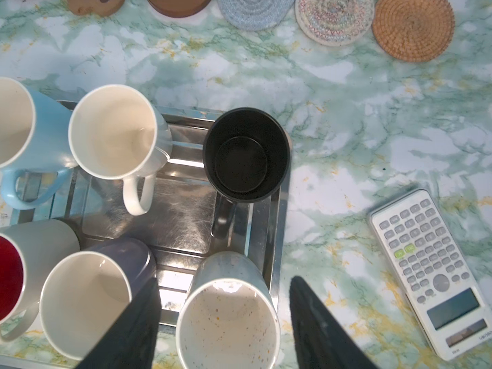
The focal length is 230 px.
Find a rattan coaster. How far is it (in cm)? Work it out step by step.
Pixel: (413, 26)
Endpoints: (375, 15), (454, 29)
Span in pixels = sqrt((454 - 375)**2 + (29 - 15)**2) = 80 px
Real span ~ 10.7 cm
Distance = focal length * real span / span in pixels = 230 * 10.7 / 80 = 30.8 cm
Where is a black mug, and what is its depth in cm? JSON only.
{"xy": [245, 143], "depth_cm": 30.4}
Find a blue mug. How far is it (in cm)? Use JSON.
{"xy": [9, 124], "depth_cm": 25.6}
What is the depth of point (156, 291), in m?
0.10
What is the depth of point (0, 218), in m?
0.31
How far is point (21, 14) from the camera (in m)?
0.35
